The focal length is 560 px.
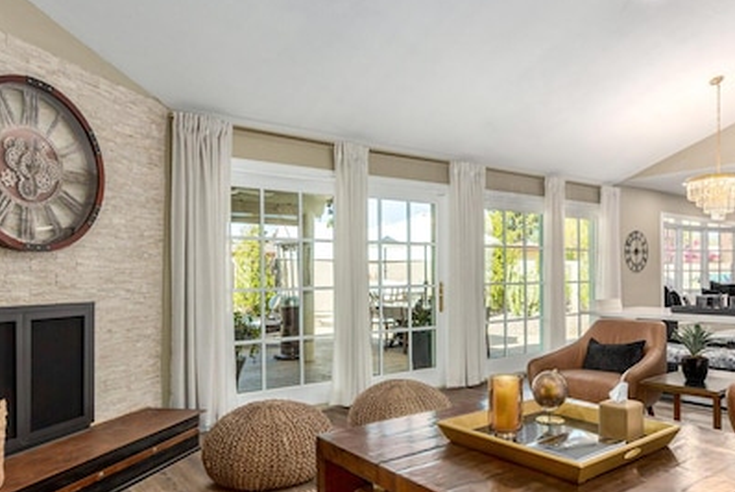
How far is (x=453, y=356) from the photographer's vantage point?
5.29 metres

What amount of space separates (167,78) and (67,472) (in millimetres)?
2458

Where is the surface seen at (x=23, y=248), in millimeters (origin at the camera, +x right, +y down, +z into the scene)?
(-1797, 27, 3145)

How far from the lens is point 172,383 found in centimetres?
401

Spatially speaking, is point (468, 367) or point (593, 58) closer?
point (593, 58)

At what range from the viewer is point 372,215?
16.8ft

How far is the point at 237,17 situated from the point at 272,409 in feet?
7.43

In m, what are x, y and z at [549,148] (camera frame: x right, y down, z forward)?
(1.86, -0.98, 5.55)

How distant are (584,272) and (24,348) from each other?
5719mm

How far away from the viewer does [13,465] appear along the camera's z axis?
9.16 feet

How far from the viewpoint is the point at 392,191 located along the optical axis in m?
5.21

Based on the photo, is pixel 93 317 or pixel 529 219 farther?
pixel 529 219

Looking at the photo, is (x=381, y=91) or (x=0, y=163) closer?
(x=0, y=163)

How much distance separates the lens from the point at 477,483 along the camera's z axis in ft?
5.20

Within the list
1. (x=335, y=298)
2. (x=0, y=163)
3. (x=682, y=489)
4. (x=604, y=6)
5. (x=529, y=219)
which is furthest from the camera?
(x=529, y=219)

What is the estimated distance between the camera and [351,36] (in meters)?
3.68

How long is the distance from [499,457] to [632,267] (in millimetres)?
6088

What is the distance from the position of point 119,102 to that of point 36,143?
72 centimetres

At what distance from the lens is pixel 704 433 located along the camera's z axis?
1.97 metres

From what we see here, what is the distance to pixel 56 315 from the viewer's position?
3.31m

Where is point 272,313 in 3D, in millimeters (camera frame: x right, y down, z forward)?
(-743, 552, 4536)

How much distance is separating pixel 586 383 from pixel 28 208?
3.49 m

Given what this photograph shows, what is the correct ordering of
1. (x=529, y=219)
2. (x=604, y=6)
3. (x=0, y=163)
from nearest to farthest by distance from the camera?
(x=0, y=163), (x=604, y=6), (x=529, y=219)
